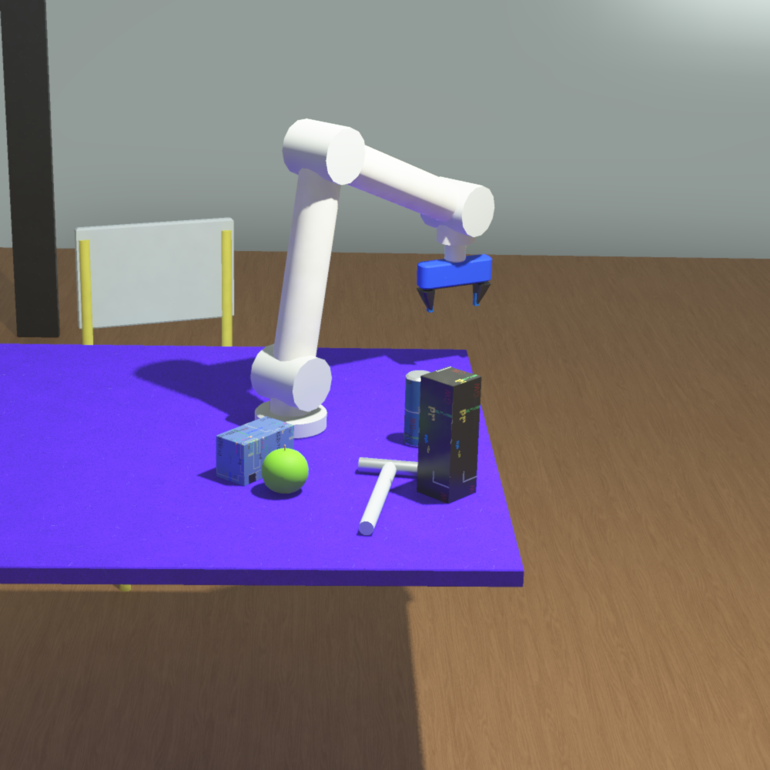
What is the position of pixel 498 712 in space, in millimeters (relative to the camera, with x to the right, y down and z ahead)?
(253, 731, 3704)

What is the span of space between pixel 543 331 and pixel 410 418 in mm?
3403

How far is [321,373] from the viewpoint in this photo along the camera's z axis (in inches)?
120.26

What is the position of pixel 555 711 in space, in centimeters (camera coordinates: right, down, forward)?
(38.1, 73.1, 371.3)

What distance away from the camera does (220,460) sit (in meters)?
2.862

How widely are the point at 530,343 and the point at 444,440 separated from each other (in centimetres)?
349.5

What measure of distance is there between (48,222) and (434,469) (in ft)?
11.557

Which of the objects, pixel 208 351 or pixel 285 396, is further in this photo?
pixel 208 351

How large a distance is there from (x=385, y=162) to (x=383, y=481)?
2.087 feet

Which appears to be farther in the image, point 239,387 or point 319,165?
point 239,387

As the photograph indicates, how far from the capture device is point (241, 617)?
13.442 feet

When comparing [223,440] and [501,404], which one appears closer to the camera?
[223,440]

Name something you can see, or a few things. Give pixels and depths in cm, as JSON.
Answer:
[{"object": "box", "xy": [448, 434], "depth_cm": 275.3}]

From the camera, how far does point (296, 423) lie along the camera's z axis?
3040 millimetres

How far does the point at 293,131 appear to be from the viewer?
9.794ft

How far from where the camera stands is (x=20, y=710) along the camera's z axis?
3662 millimetres

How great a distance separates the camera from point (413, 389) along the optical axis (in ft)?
9.812

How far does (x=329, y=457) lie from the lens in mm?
2973
